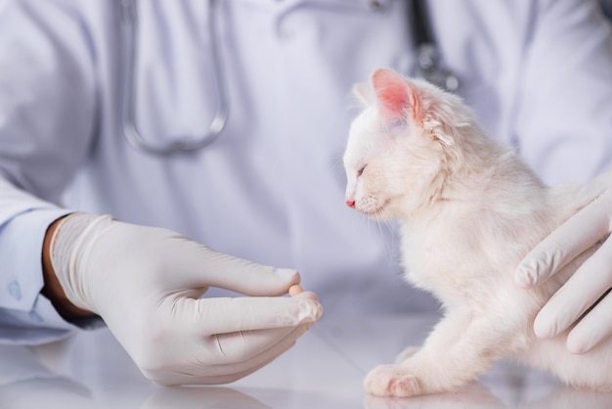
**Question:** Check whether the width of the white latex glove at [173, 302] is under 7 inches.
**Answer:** Yes

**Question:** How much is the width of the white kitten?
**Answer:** Probably around 5.0 inches.

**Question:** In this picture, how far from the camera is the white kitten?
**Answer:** Maybe 24.8 inches.

